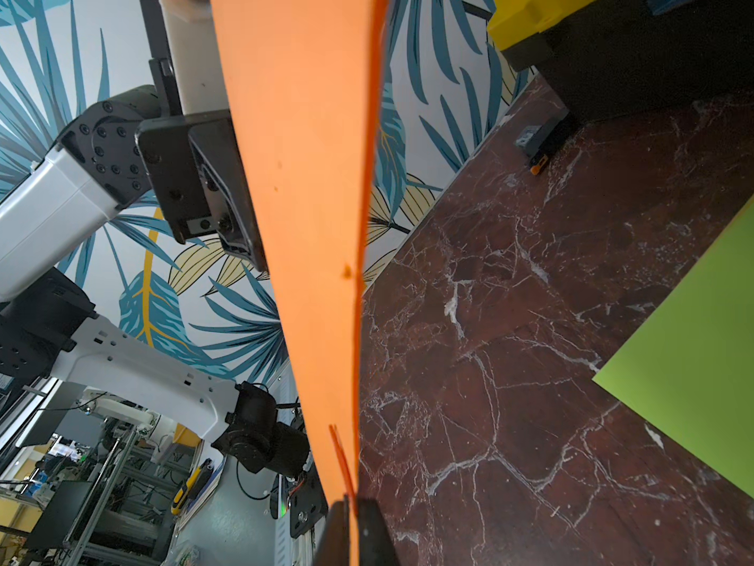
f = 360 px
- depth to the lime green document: 21.0 cm.
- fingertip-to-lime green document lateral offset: 23.0 cm to the right.
